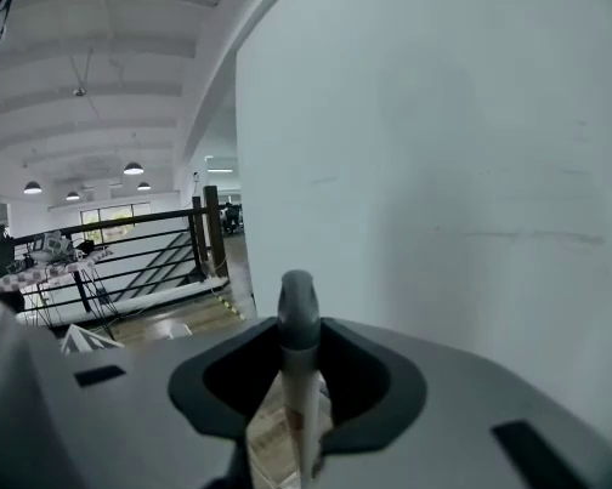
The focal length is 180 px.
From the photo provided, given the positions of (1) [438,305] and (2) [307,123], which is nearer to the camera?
(1) [438,305]

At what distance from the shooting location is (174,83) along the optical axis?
2309 mm

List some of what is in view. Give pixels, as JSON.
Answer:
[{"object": "broom handle", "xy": [299, 362]}]

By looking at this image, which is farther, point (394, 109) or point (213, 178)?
point (213, 178)

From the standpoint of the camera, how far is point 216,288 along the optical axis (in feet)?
6.574

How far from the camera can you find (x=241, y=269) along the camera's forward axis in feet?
8.875

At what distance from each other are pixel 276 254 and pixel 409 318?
609 mm

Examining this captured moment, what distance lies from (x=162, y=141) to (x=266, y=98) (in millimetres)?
5521

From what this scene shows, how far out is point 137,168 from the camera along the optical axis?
3299mm

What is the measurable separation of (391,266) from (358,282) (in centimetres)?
12.1

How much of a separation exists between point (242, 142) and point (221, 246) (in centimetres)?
146.7

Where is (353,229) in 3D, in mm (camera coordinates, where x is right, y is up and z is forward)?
(137, 40, 513)

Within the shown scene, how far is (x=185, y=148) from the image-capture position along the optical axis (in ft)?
8.204

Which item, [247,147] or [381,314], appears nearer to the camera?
[381,314]

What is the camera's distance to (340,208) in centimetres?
53.1

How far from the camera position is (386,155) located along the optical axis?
38.9 centimetres

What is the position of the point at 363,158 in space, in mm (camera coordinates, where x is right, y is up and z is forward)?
(153, 223, 435)

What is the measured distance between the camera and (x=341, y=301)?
1.991ft
